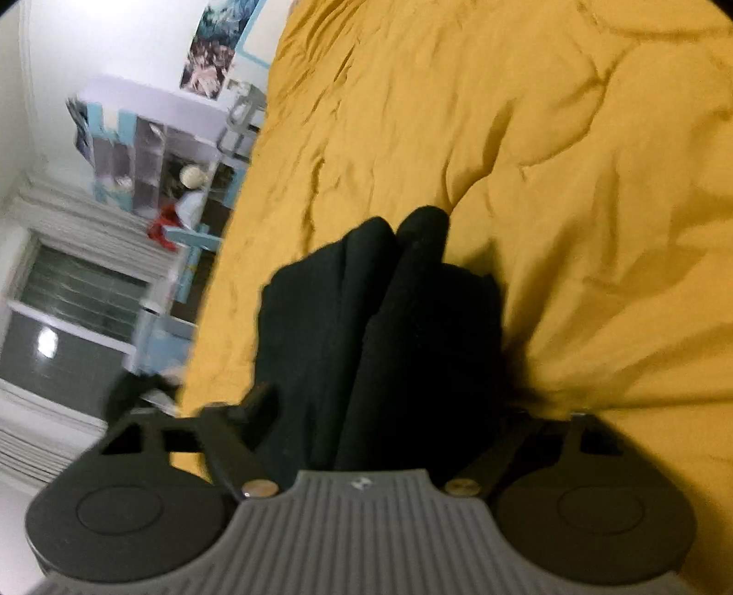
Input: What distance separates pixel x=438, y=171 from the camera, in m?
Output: 0.187 meters or so.
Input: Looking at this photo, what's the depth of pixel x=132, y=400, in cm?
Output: That's 191.2 centimeters.
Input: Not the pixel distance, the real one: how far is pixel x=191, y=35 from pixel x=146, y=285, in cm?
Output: They're about 224.8 centimeters apart.
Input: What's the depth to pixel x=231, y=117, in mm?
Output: Roughly 1663 millimeters from the viewpoint.
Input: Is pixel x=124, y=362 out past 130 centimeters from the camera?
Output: Yes
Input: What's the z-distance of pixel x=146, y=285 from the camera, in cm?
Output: Looks like 280.6 centimeters.
